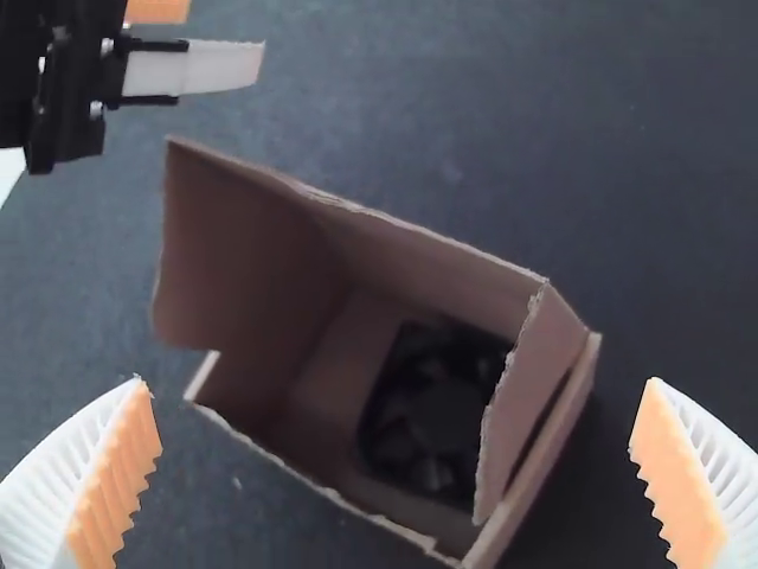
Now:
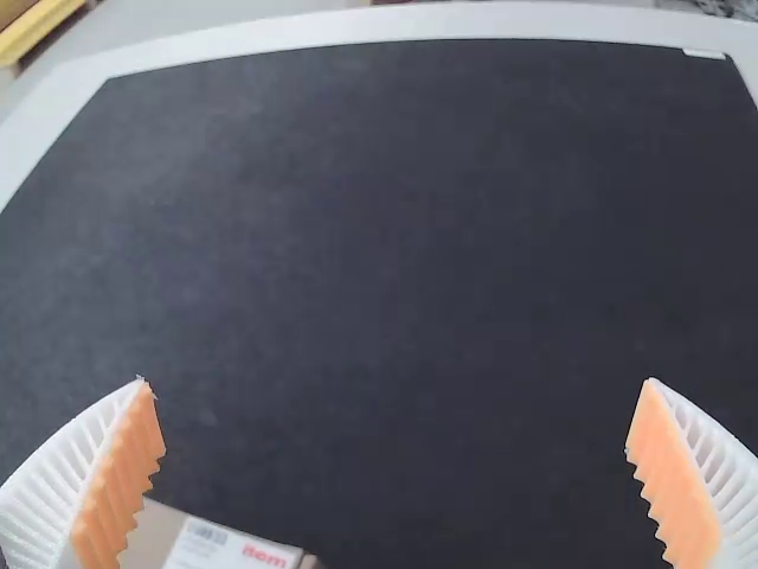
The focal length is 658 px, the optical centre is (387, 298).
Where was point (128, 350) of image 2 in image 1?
[355, 93]
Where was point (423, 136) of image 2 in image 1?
out of view
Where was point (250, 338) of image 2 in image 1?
[499, 97]
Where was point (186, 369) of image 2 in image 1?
[425, 118]
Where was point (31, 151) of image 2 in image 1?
out of view
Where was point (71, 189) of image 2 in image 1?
out of view
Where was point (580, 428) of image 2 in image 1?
out of view
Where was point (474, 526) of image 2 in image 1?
[714, 335]
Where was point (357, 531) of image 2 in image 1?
[602, 317]
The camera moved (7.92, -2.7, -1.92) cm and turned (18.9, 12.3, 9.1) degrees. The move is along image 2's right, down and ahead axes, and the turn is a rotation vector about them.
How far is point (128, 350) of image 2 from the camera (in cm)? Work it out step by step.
Match in image 1: (355, 93)
Lens distortion: too large to triangulate
Depth by eye ≈ 53.8 cm
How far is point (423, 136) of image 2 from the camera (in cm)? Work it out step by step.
Match in image 1: out of view, so can't triangulate
Depth by eye ≈ 67.8 cm
